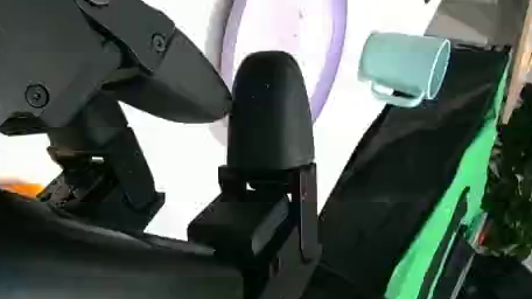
Planning a pinch grasp on the mug seen at (403, 70): how wide is it?
[A] 24.3 cm [B] 11.5 cm
B
Of the mug seen at (403, 70) and the plate seen at (286, 14), which has the smaller depth?
[A] the plate [B] the mug
A
Measure the straight-line distance from the plate seen at (286, 14) to the mug seen at (403, 70).
[A] 22.5 cm [B] 10.3 cm
A
